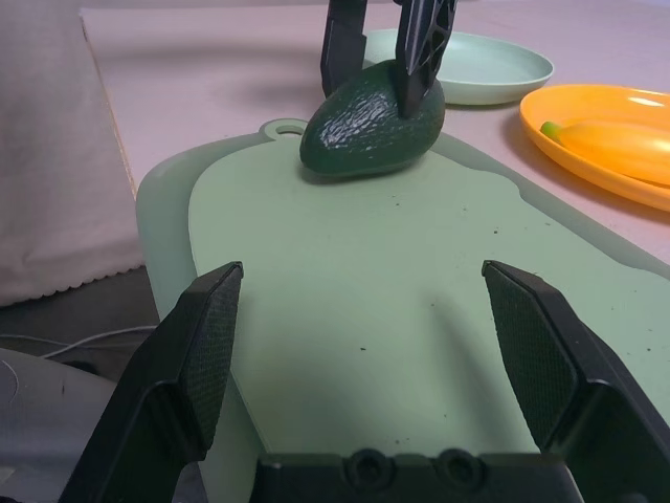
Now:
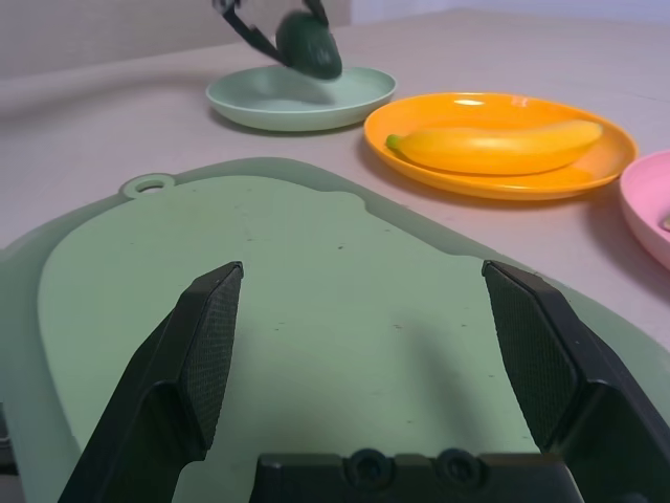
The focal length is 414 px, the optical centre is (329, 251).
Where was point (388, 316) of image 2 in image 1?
hidden
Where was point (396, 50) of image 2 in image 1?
[547, 33]
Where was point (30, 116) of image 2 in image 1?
[177, 46]
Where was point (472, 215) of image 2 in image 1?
[646, 226]
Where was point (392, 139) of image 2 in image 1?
[548, 127]
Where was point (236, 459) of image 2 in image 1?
[388, 427]
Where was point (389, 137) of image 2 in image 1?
[546, 125]
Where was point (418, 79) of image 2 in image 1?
[573, 67]
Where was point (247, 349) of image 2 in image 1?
[398, 316]
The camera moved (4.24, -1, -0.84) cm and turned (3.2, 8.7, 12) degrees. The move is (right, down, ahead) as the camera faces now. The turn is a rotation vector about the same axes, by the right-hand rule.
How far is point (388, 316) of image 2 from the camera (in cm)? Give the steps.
In image 1: hidden, so can't triangulate
Depth by eye ≈ 18.3 cm
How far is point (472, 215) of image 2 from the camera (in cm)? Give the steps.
In image 1: (646, 226)
Lens distortion: small
Without the rotation = (646, 226) rotated by (-3.2, -8.7, -12) degrees = (547, 198)
Parallax in x = 547 − 472 = 75 px
Pixels from centre = 547 − 329 = 218 px
Depth = (focal length × move right − pixels from centre × move ahead) / parallax = (414 × 4.24 − 218 × (-0.84)) / 75 = (1755.36 − (-183.12)) / 75 = 1938.48 / 75 = 25.8 cm
